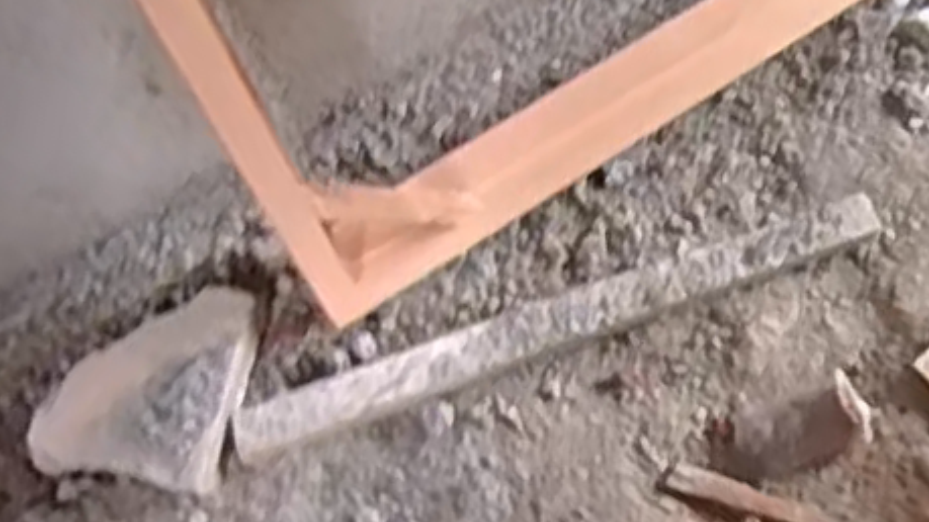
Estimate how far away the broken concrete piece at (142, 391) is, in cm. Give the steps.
Edge pixels: (38, 404), (241, 404)
Physical size ≈ 23.5 cm
Apparent size = 241 - 38 = 203 px
Focal length ≈ 1140 px
Depth = focal length × physical size / apparent size = 1140 × 23.5 / 203 = 132.0 cm
